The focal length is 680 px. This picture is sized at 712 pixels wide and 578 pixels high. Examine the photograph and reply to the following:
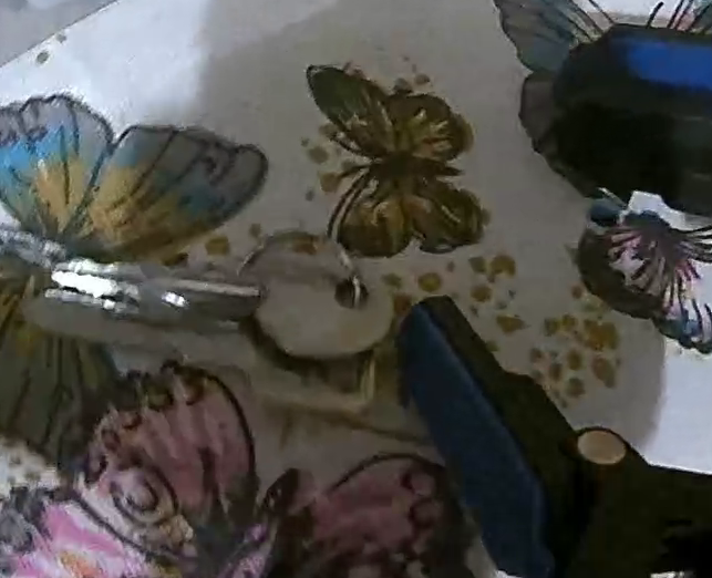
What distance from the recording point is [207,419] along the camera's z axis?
0.113m

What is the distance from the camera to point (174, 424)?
11.1 cm

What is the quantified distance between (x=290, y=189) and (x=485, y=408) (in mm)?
59

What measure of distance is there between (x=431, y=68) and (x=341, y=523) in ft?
0.319

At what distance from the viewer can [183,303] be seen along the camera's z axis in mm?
117

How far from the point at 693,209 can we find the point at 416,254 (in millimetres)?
54

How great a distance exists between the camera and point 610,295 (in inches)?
5.54

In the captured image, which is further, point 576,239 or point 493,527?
point 576,239

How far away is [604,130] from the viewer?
120 millimetres

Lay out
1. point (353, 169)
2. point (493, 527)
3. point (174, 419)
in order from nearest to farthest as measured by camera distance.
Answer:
point (493, 527) → point (174, 419) → point (353, 169)

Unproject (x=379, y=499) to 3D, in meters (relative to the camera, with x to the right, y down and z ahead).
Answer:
(0.006, 0.037, 0.116)

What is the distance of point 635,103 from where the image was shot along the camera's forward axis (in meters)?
0.114

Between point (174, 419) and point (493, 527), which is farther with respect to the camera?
point (174, 419)

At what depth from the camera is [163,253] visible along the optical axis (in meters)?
0.118

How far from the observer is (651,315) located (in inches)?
5.59

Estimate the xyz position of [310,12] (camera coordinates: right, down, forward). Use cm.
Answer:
(-0.9, -6.2, 14.4)

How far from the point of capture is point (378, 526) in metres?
0.115

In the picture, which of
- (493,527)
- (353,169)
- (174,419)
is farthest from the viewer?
(353,169)

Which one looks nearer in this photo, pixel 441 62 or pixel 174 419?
pixel 174 419

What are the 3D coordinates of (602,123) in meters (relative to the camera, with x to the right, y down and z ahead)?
(0.047, -0.028, 0.119)

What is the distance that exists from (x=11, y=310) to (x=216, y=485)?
0.153ft

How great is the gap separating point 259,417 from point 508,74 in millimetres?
96

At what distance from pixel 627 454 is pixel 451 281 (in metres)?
0.057
